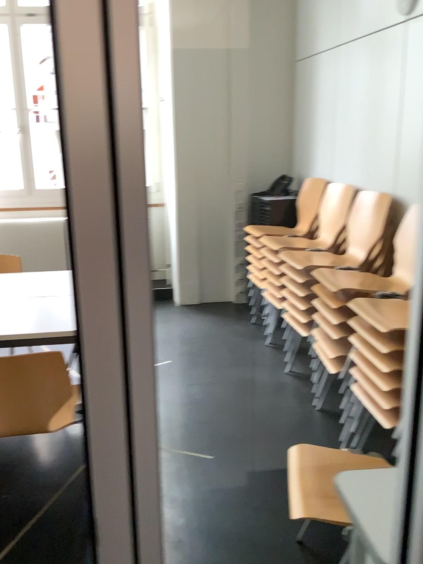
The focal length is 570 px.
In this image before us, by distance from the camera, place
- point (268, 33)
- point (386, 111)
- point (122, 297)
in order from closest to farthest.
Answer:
point (122, 297)
point (268, 33)
point (386, 111)

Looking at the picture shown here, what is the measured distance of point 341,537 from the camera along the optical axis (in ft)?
7.23

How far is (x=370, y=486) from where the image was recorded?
1.26 m

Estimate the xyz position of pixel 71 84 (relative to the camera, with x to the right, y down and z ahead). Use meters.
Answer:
(-0.16, -0.22, 0.65)

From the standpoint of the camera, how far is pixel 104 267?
2.33 ft

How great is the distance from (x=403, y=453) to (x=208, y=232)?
5.22 ft

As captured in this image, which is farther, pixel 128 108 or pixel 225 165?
pixel 225 165

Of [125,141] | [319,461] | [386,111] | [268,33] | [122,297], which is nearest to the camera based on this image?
[125,141]

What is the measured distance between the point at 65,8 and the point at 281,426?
247 cm

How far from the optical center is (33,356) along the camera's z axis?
7.31 feet

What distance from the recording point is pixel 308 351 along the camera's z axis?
102 inches

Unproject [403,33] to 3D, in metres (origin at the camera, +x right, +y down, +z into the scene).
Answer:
(1.00, -1.30, 3.02)

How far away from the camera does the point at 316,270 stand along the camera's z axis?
255 cm

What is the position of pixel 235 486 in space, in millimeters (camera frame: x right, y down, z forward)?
(112, 940, 2647)

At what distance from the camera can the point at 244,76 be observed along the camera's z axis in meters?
2.23

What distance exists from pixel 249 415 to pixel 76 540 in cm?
95

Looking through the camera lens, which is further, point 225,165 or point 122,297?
point 225,165

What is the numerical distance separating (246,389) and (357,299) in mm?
652

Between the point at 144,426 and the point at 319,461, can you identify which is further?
the point at 319,461

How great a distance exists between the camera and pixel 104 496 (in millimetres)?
788

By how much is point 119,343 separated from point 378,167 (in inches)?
113

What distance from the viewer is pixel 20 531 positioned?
2.33 m

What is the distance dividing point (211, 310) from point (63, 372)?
683 millimetres
